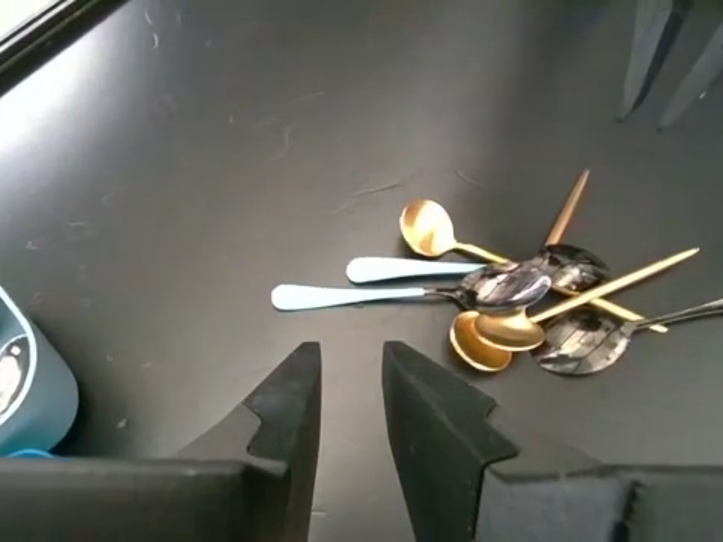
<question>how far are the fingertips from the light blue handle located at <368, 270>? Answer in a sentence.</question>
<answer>From the fingertips, the distance to the light blue handle located at <368, 270> comes to 21.8 cm.</answer>
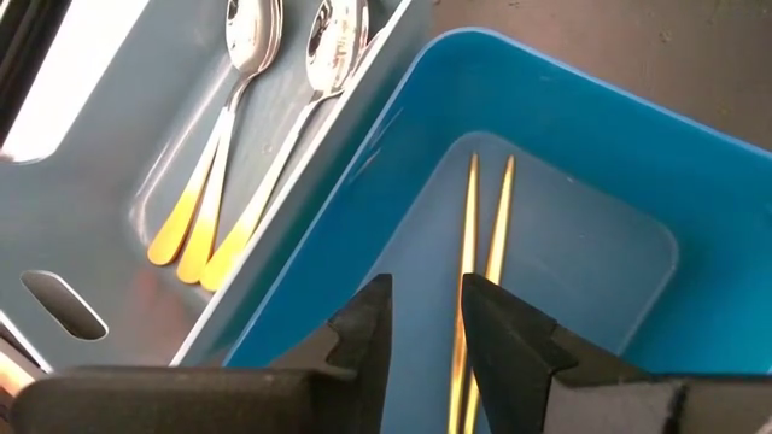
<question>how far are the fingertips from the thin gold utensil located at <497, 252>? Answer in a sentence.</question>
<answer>From the fingertips, the distance to the thin gold utensil located at <497, 252> comes to 7.5 cm.</answer>
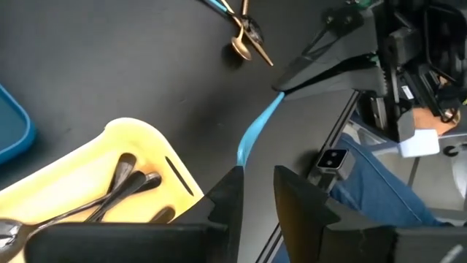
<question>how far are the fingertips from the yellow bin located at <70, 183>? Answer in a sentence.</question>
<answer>From the fingertips, the distance to the yellow bin comes to 21.3 cm.</answer>
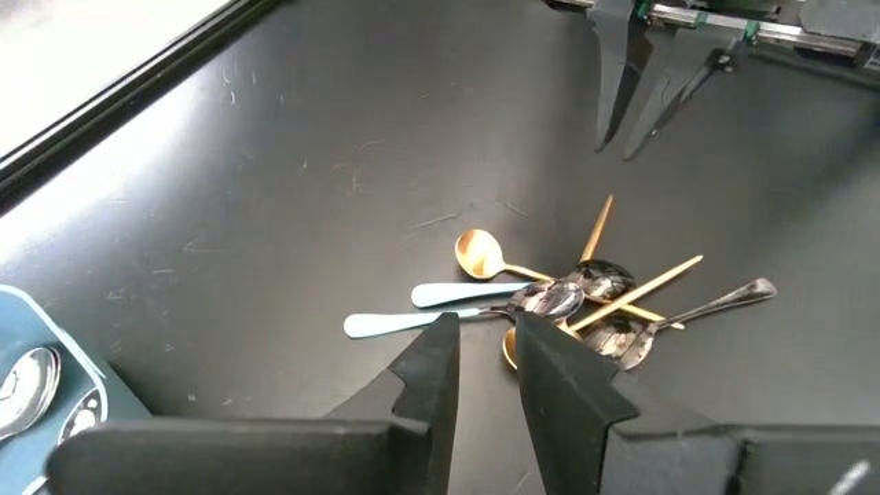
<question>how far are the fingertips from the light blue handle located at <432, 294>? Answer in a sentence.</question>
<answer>From the fingertips, the distance to the light blue handle located at <432, 294> comes to 22.4 cm.</answer>
